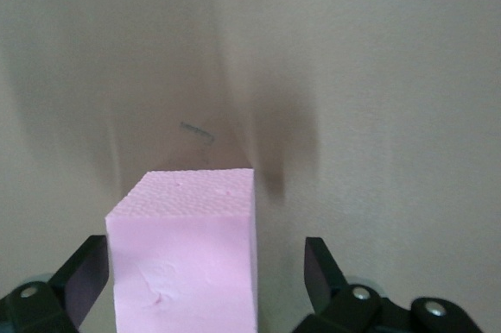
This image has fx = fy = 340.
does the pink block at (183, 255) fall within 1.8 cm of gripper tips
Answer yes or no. No.
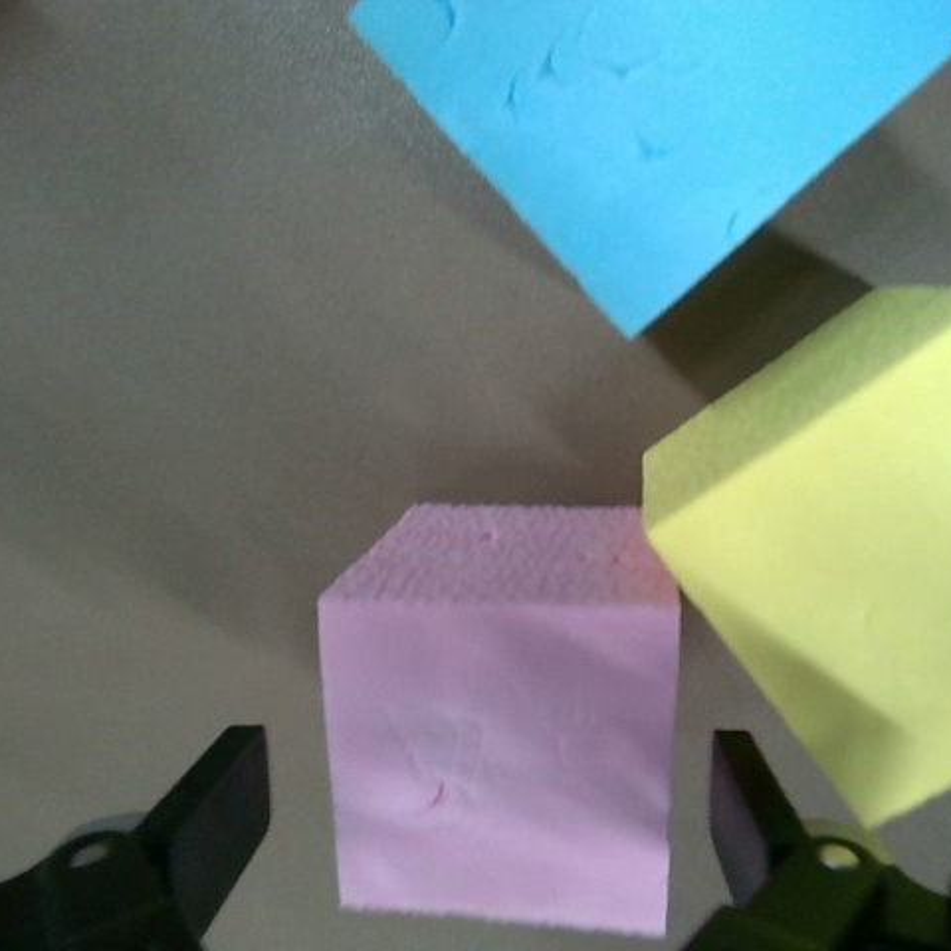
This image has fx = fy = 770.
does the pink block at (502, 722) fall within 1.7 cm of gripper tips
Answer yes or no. No.
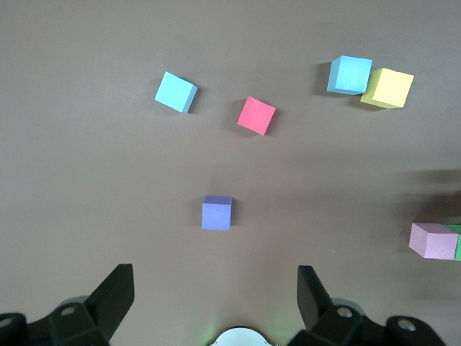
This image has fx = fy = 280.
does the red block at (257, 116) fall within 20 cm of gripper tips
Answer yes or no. No.
